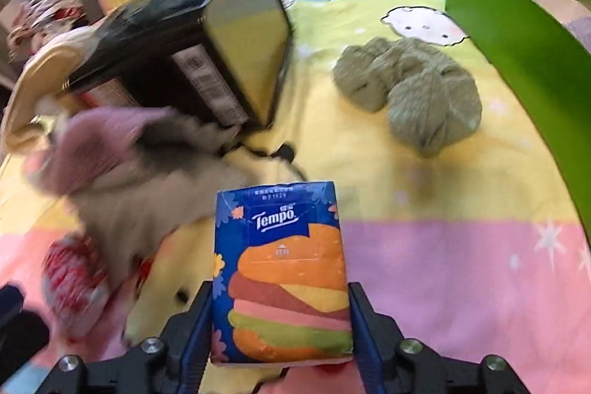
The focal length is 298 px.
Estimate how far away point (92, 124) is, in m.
0.120
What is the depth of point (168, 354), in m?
0.073
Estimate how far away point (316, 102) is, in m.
0.184
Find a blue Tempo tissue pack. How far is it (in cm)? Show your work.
Location: (283, 275)
Opposite edges: (213, 282), (345, 271)
Size in pixels = √((345 - 213)² + (282 - 271)²) = 132 px
Real size ≈ 4.8 cm
Depth = focal length × real size / size in pixels = 298 × 4.8 / 132 = 10.8 cm
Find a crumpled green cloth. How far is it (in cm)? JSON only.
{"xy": [412, 96], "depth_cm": 12.8}
